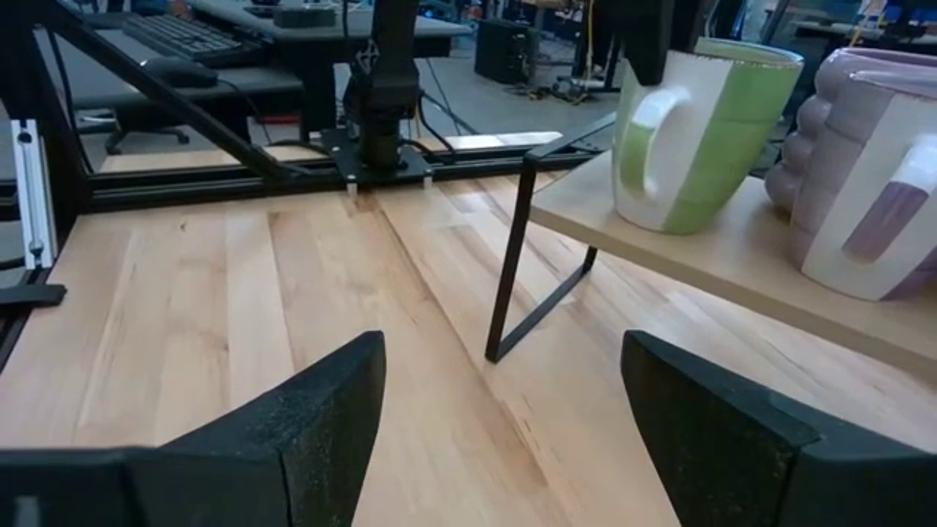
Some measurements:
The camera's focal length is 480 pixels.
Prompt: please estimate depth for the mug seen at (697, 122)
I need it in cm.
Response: around 24.8 cm

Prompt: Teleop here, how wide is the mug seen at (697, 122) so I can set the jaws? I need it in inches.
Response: around 3.2 in

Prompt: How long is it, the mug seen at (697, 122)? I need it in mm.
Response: around 125 mm

